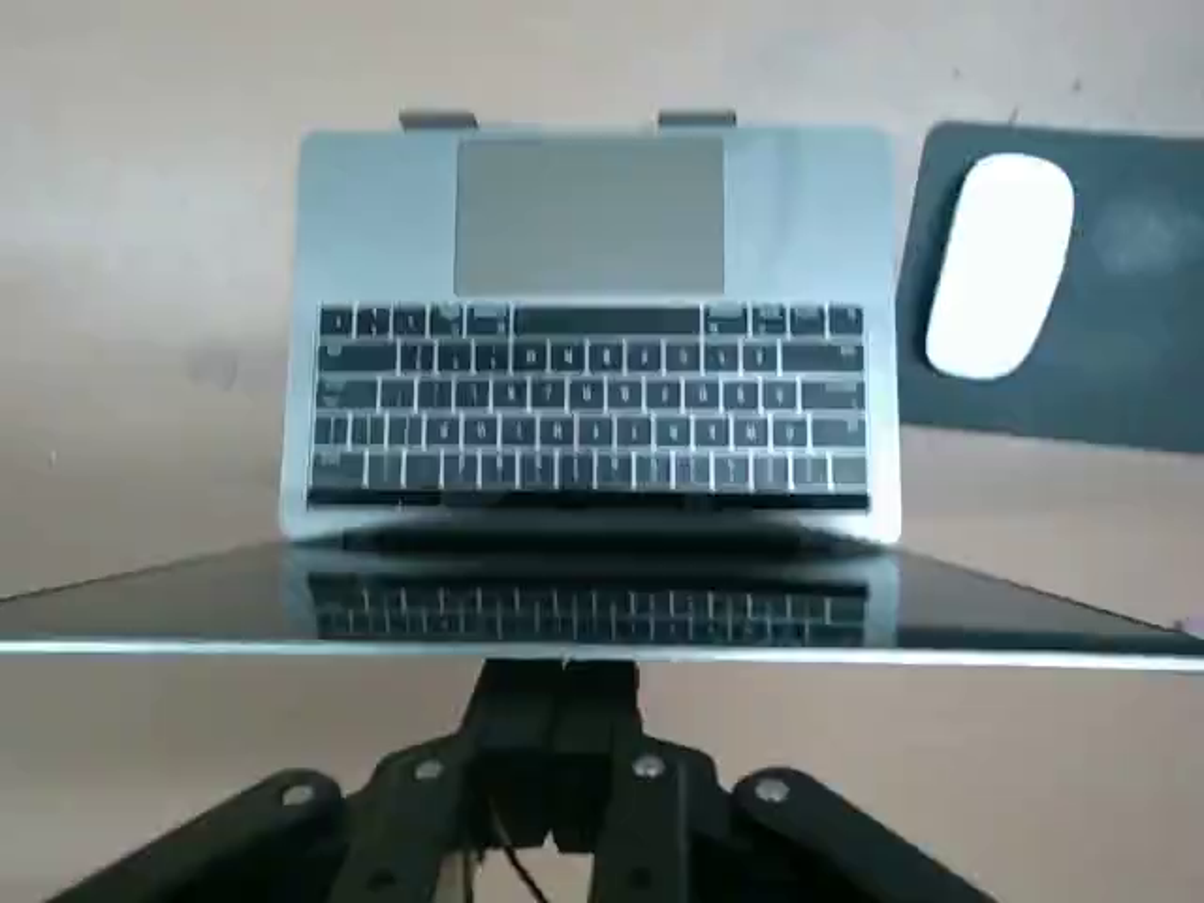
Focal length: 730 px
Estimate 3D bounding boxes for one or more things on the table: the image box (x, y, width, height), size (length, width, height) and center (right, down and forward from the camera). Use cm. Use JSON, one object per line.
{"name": "silver laptop", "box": [280, 126, 619, 418], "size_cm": [29.9, 19.1, 9.1], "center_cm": [-0.6, -6.5, 37.5]}

